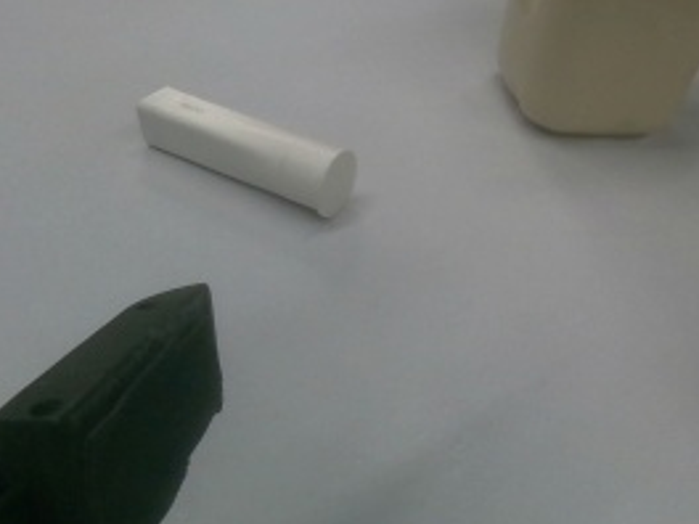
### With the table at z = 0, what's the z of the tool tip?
Approximately 2.4 in

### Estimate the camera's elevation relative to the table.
Approximately 5.6 in

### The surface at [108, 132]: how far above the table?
Approximately 0.0 in

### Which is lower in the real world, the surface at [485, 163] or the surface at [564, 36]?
The surface at [485, 163]

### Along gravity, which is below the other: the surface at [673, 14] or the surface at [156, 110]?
The surface at [156, 110]

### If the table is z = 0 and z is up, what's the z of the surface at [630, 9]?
Approximately 2.5 in

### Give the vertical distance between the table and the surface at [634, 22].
Approximately 2.3 in

